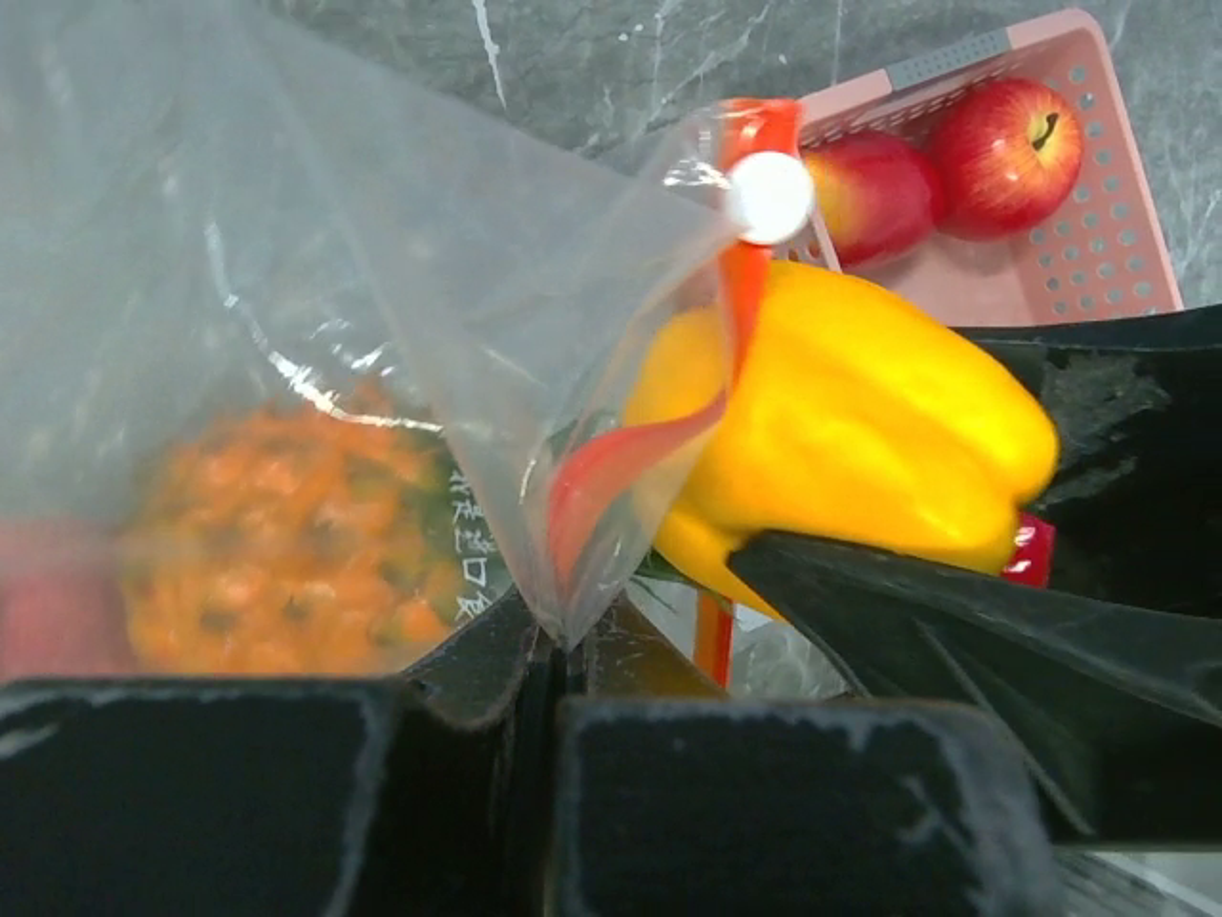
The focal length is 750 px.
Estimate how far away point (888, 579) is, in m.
0.133
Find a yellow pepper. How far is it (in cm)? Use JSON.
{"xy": [871, 428], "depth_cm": 13.8}
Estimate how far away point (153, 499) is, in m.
0.266
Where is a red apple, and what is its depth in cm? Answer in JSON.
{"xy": [1007, 144], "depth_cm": 36.7}
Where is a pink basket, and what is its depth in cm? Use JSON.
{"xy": [1096, 262], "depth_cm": 41.5}
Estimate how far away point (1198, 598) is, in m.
0.155
